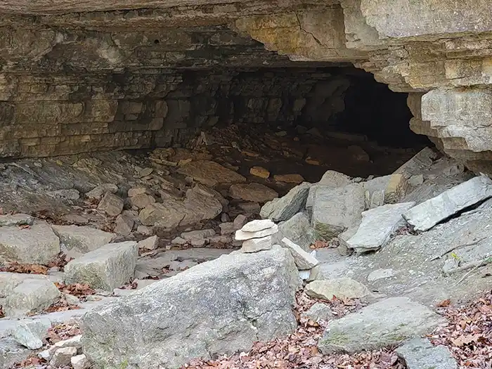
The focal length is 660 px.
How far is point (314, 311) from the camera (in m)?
6.402
